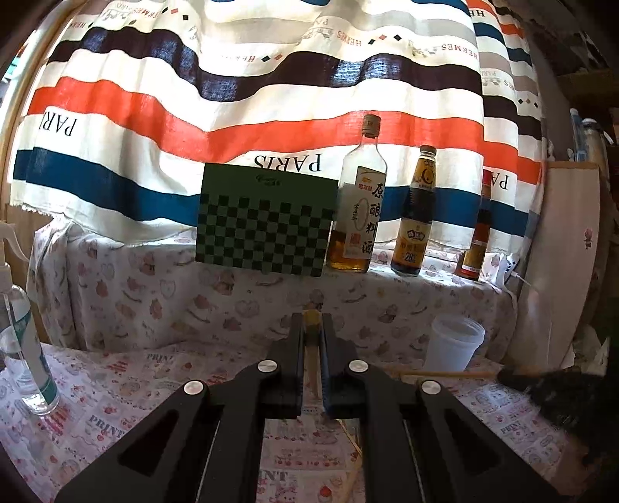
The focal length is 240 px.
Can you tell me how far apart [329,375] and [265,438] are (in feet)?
0.658

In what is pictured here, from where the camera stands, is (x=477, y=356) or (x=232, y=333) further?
(x=477, y=356)

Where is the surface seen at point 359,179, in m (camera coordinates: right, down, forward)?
(0.076, -0.115, 0.329)

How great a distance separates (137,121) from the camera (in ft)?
0.821

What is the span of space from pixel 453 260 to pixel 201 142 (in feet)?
1.970

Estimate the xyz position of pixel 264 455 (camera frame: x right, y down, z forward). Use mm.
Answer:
(-43, 196, 174)

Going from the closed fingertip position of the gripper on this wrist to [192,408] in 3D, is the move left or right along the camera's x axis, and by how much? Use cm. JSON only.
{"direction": "left", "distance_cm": 3.4}

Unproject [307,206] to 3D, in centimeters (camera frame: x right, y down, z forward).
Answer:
(-0.1, -6.5, 29.6)

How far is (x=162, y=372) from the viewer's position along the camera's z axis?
25.9 centimetres

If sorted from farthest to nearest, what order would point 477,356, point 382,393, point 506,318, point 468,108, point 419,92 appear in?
point 506,318 > point 477,356 > point 419,92 > point 468,108 > point 382,393

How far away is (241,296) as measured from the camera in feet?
1.084

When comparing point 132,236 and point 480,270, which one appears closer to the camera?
point 132,236

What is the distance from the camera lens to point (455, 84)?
0.973ft

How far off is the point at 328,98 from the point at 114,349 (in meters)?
0.604

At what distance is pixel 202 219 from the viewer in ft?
0.928

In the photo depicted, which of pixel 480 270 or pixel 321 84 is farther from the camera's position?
pixel 480 270

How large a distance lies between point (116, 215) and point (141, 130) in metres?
0.138

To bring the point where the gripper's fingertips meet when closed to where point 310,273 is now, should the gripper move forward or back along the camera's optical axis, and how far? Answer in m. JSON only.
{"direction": "forward", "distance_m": 0.192}

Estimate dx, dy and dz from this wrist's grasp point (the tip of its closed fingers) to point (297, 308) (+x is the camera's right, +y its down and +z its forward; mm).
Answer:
(-15, 39, 215)

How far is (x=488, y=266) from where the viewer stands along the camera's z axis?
484 mm

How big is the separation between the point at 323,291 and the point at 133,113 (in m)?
0.420

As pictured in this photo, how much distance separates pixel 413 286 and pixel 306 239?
206 millimetres

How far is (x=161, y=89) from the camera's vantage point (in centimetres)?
24.8

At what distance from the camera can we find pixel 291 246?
0.308m

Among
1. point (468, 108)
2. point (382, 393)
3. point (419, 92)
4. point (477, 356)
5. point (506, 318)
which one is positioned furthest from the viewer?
point (506, 318)

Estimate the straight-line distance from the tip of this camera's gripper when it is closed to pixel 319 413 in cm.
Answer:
19.5

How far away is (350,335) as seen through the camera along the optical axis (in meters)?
0.375
